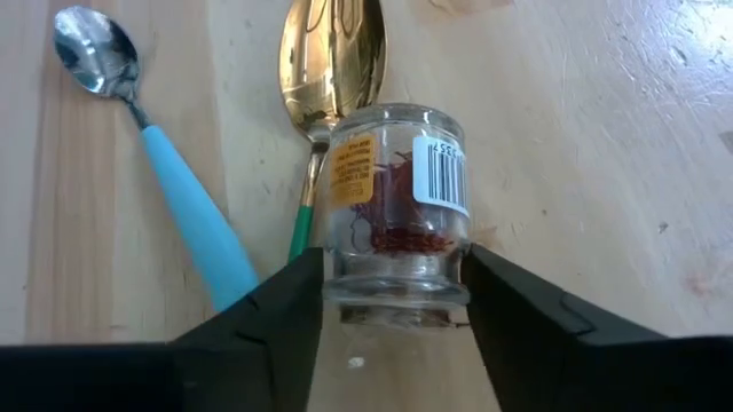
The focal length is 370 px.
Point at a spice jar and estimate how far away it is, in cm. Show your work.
Location: (397, 212)
Endpoints: (393, 103), (393, 325)
Span in pixels = 325 - 103 = 222 px
Physical span ~ 5.7 cm
Distance from the camera = focal length * physical span / span in pixels = 370 * 5.7 / 222 = 9.5 cm
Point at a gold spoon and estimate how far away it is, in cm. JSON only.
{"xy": [331, 46], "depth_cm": 13.2}
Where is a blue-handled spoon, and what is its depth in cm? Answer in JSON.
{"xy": [172, 195], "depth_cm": 13.4}
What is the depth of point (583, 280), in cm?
11.8
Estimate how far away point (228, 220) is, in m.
0.14
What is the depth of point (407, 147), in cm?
9.4
